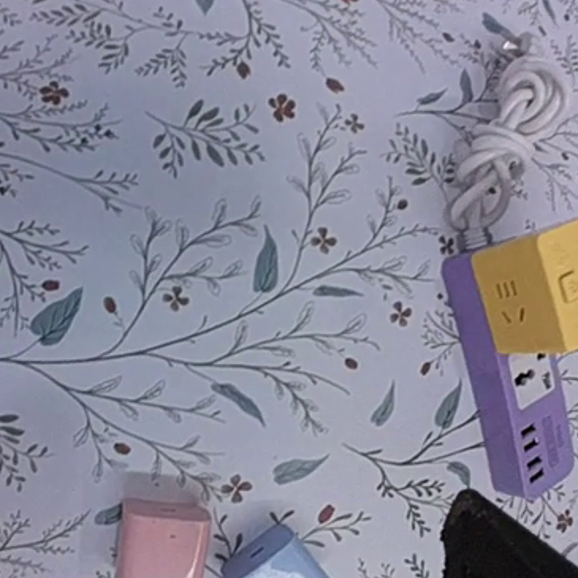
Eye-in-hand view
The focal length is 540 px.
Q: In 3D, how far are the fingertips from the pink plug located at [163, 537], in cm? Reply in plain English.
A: The pink plug located at [163, 537] lies roughly 15.5 centimeters from the fingertips.
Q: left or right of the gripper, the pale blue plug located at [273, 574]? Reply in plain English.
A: From the hand's current position, the pale blue plug located at [273, 574] is to the right.
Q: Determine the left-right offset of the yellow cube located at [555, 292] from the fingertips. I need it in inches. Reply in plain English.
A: For the fingers to line up with the yellow cube located at [555, 292], the hand should shift 6.2 inches to the right.
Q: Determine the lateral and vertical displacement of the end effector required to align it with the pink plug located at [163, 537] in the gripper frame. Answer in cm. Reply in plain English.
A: To line the gripper up with the pink plug located at [163, 537] in its own frame, it should move 2.4 centimeters to the left and 12.6 centimeters down.
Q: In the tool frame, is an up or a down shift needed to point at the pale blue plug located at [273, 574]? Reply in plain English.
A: In gripper coordinates, pointing straight at the pale blue plug located at [273, 574] requires the gripper to move down.
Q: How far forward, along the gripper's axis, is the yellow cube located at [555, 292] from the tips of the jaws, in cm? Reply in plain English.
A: Looking down the gripper's axis, the fingertips are behind the yellow cube located at [555, 292] by 12.8 centimeters.
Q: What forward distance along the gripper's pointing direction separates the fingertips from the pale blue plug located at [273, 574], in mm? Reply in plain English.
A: Projected onto the approach axis, the distance from the fingertips to the pale blue plug located at [273, 574] comes to 82 millimeters.
